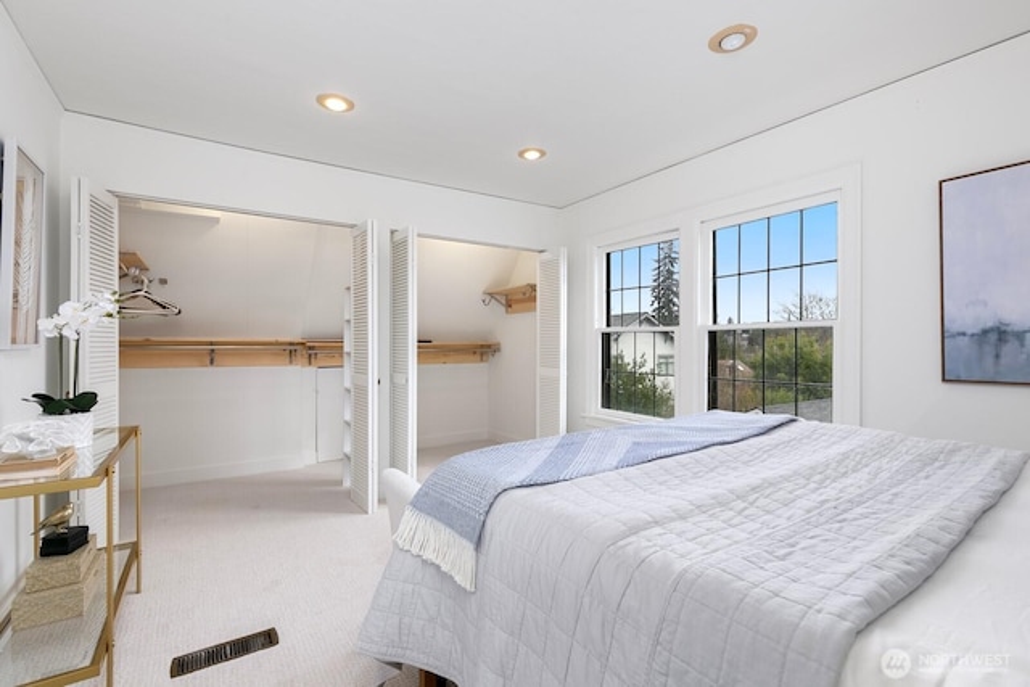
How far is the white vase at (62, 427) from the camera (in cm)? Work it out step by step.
Opposite edges: (33, 422), (94, 419)
Actual size: about 20.4 cm
Size in pixels = sqrt((94 - 33)^2 + (422 - 419)^2) = 61 px
Focal length: about 490 px
Distance from the camera = focal length * actual size / size in pixels = 490 * 20.4 / 61 = 163.9 cm
